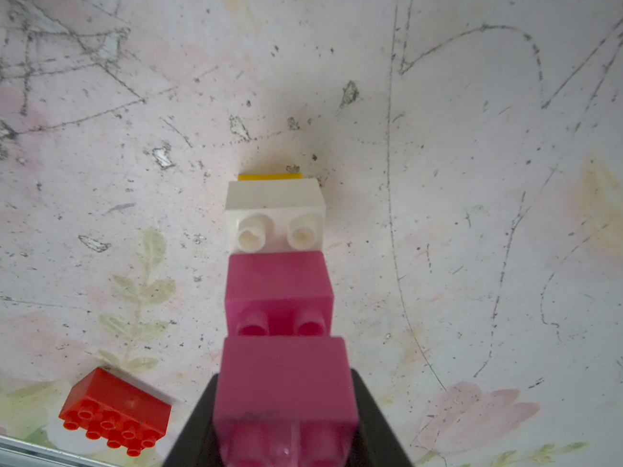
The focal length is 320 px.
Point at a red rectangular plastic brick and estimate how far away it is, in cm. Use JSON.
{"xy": [118, 414], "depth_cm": 21.3}
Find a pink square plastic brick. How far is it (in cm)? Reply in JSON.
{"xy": [278, 286], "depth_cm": 9.4}
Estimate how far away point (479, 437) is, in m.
0.295
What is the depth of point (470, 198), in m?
0.171
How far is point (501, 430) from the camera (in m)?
0.292
